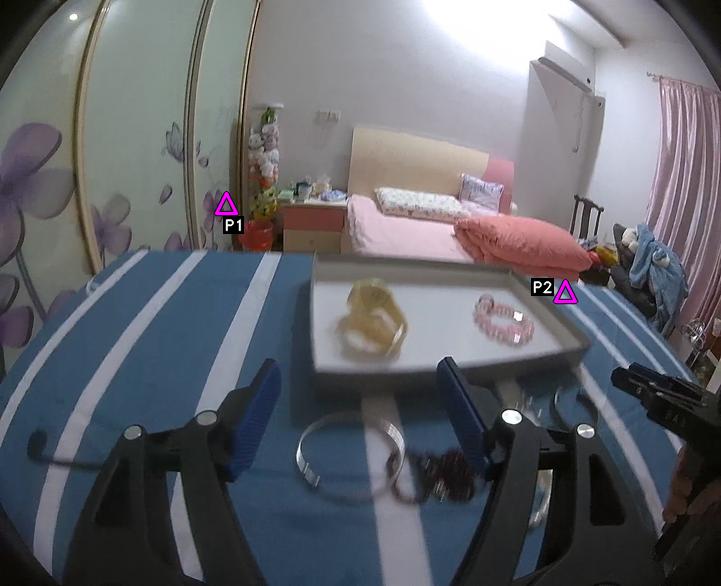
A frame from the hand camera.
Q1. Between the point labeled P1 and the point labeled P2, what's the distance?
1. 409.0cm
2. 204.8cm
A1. 2. 204.8cm

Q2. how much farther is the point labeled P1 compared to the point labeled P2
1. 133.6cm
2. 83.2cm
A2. 1. 133.6cm

